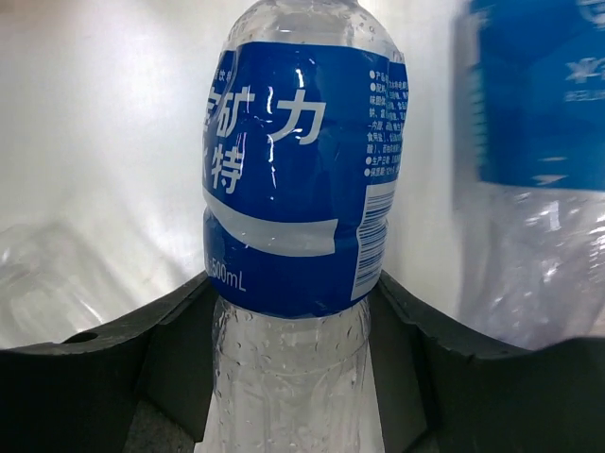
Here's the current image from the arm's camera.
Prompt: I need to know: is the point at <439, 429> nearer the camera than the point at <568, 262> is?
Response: Yep

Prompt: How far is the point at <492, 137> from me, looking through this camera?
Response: 12.1 centimetres

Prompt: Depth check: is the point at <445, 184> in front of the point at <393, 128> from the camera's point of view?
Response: Nope

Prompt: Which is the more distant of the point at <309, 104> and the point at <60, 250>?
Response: The point at <60, 250>

